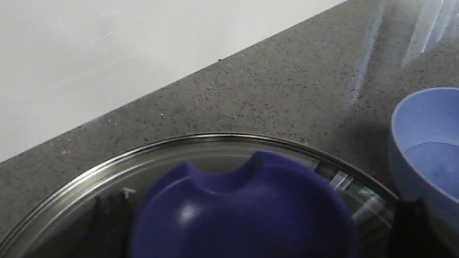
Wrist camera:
**What lateral and vertical jog brings the TCP onto the line toward the bowl at 246,250? Answer in a sentence.**
Lining the jaws up with the bowl at 246,250 requires a translation of 5 mm left and 9 mm down.

